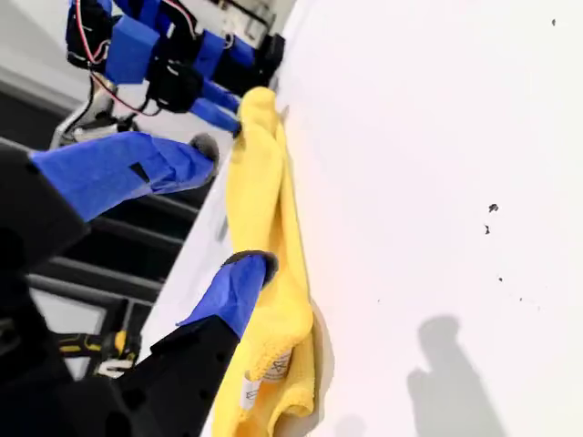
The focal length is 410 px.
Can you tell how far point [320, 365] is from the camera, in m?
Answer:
Its depth is about 0.223 meters.
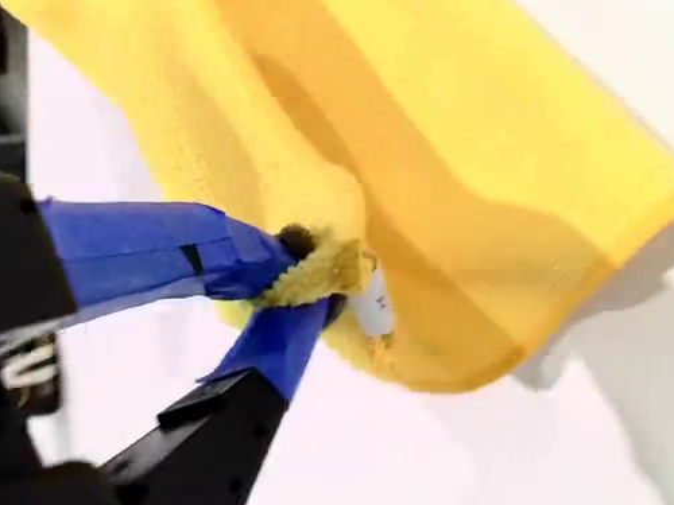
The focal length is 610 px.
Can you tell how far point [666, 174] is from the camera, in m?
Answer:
Its depth is about 0.154 meters.
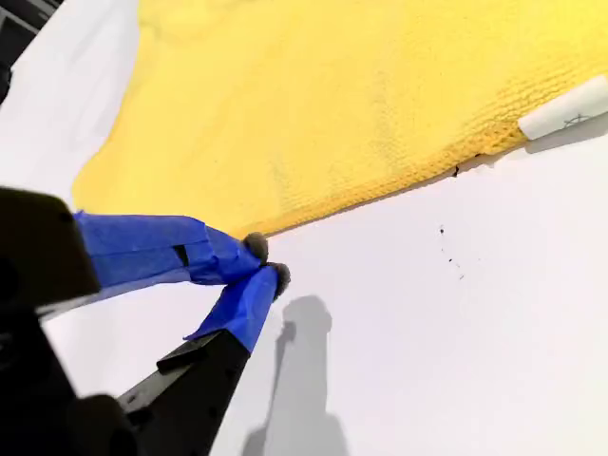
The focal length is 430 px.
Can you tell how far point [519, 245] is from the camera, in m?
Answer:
Its depth is about 0.127 meters.
